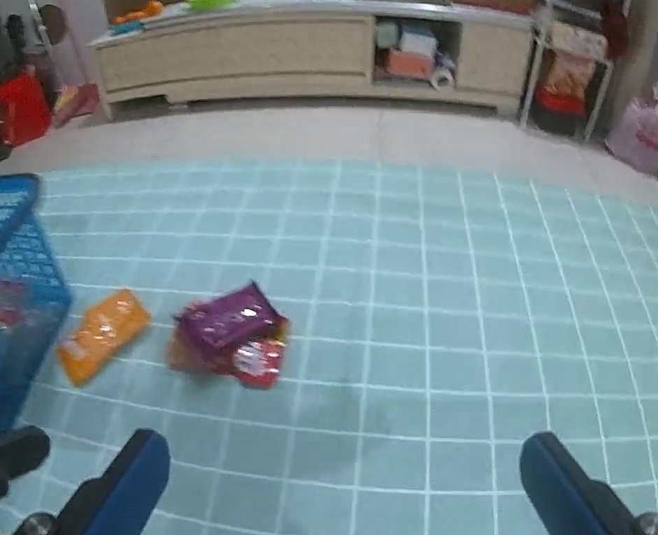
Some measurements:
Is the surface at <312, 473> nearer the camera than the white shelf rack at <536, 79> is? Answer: yes
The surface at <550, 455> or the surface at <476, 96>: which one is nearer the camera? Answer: The surface at <550, 455>, I think.
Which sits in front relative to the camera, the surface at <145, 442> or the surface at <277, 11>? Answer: The surface at <145, 442> sits closer.
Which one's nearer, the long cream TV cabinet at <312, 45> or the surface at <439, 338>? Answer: The surface at <439, 338> is nearer the lens.
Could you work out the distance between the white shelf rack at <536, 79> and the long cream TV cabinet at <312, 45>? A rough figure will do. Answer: About 80 centimetres apart.
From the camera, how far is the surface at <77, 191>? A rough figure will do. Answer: Somewhere near 46 centimetres.
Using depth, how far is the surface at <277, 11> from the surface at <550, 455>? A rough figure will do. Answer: Looks like 152 centimetres.
